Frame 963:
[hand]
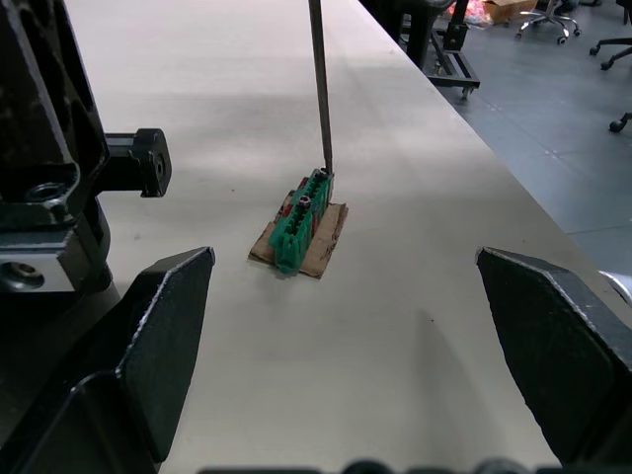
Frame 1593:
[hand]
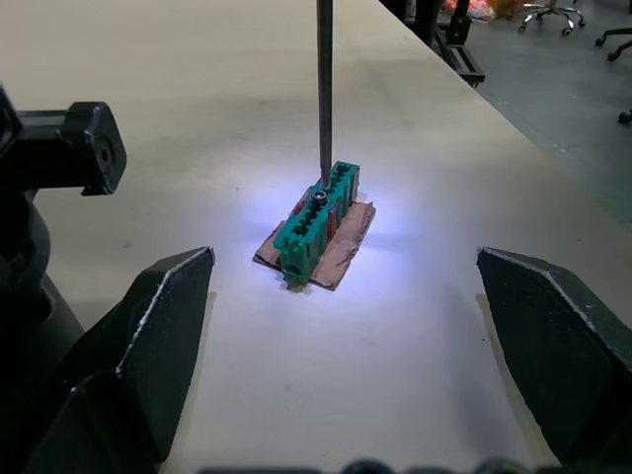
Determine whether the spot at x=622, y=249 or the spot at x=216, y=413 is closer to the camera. The spot at x=216, y=413.
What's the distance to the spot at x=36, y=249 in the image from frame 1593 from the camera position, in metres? Approximately 0.061 meters.
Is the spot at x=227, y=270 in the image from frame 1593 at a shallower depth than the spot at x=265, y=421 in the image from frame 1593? No.
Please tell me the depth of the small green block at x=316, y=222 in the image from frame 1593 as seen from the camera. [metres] Approximately 0.110 meters.
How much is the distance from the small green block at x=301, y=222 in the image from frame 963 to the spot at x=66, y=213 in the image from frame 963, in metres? Approximately 0.082 meters.
